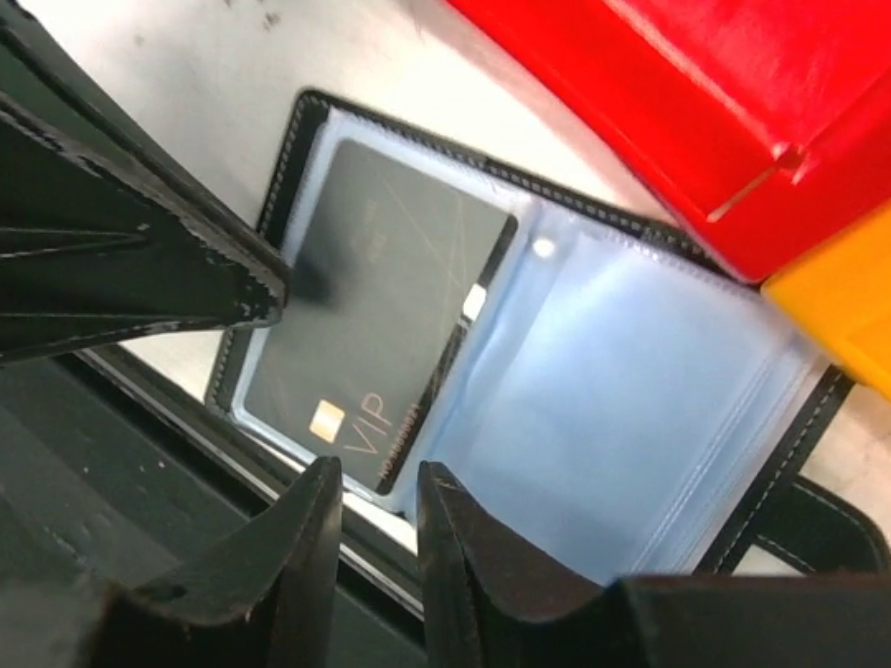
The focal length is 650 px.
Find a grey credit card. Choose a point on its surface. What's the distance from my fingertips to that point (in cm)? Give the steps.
Where the fingertips would meet: at (378, 472), depth ≈ 14.9 cm
Grey credit card: at (400, 256), depth ≈ 17.5 cm
Ahead = object depth - fingertip depth = 17.5 - 14.9 = 2.6 cm
Right of the fingertips ≈ 0.5 cm
Down from the fingertips ≈ -5.5 cm
Total distance = √(ahead² + right² + down²) = √(2.6² + 0.5² + (-5.5)²) = 6.1 cm
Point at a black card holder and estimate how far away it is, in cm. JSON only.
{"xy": [817, 536], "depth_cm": 15.7}
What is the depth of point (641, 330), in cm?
15.8
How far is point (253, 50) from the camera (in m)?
0.187
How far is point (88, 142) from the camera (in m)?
0.122
